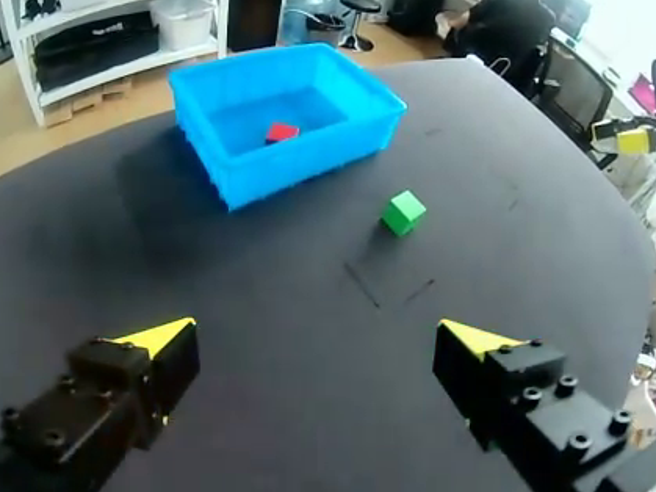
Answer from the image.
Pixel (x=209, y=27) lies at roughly 142 cm from the camera.
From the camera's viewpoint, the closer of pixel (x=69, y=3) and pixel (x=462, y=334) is pixel (x=462, y=334).
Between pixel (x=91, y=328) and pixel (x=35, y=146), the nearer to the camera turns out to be pixel (x=91, y=328).
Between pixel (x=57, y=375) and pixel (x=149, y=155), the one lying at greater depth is pixel (x=149, y=155).
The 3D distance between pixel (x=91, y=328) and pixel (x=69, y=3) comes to 152 cm.
